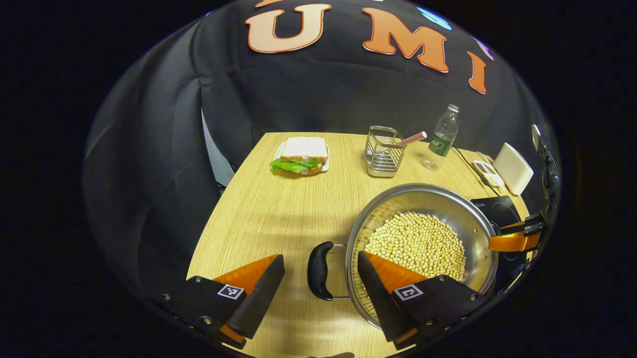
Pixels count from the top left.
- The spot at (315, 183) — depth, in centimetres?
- 32.3 cm
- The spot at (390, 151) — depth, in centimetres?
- 34.1 cm
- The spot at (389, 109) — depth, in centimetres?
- 47.0 cm
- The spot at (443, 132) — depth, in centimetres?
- 30.5 cm
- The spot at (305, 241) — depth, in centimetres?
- 22.4 cm
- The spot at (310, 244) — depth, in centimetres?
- 22.0 cm
